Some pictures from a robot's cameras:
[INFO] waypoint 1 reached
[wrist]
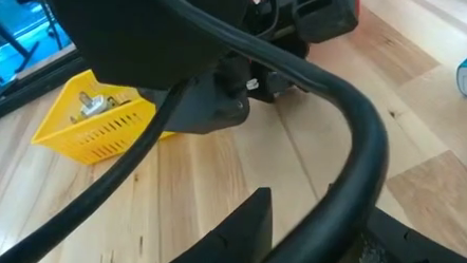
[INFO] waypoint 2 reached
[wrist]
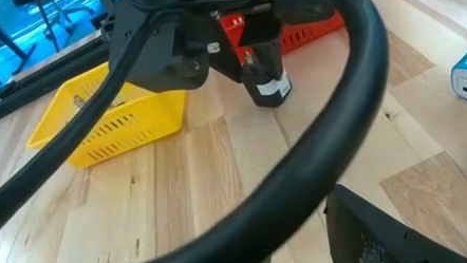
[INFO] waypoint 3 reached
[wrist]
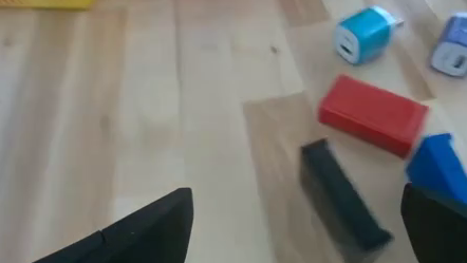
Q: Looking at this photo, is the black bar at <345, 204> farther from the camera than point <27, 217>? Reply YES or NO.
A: NO
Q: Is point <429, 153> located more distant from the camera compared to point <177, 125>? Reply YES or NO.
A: NO
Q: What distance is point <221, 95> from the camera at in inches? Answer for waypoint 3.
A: 9.9 inches
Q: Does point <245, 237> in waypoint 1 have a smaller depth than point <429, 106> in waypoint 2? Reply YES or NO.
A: YES
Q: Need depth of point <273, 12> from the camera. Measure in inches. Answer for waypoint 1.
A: 8.5 inches
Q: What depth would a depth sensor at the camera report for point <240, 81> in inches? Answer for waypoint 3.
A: 10.1 inches
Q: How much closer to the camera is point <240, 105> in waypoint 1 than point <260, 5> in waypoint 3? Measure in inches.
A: 4.4 inches
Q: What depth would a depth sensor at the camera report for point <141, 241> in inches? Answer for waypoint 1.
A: 10.7 inches
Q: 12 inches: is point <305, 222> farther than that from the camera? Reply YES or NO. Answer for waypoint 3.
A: NO
